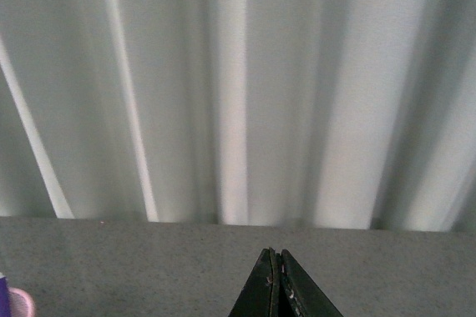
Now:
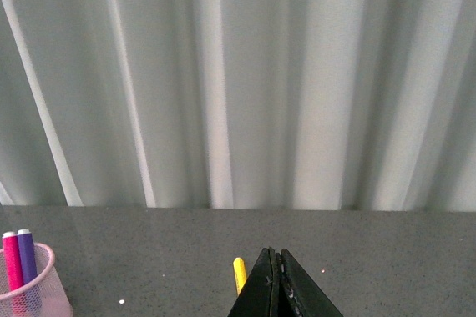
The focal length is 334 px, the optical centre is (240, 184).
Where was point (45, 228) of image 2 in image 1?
[29, 248]
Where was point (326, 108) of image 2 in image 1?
[364, 116]
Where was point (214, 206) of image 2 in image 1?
[225, 222]
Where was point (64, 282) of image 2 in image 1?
out of view
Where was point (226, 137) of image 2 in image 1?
[244, 146]
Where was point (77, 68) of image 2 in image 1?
[64, 60]
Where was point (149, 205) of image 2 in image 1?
[150, 219]
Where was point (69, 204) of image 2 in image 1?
[58, 216]
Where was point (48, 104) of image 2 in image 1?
[30, 104]
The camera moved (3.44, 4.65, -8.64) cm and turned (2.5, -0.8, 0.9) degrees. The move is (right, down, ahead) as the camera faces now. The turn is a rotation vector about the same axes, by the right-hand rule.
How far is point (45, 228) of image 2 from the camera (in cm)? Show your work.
In image 1: (29, 248)
Lens distortion: small
With the camera's turn undone = (29, 248) rotated by (-2.5, 0.8, -0.9) degrees = (35, 266)
Disparity in y = 266 - 228 = 38 px
Pixels from centre = 266 - 184 = 82 px
Depth = (focal length * move down - pixels from centre * move ahead) / disparity = (334 * 4.65 - 82 * (-8.64)) / 38 = (1553.1 - (-708.48)) / 38 = 2261.58 / 38 = 59.5 cm
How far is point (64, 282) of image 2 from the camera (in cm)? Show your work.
In image 1: out of view, so can't triangulate
Depth by eye: about 48.4 cm
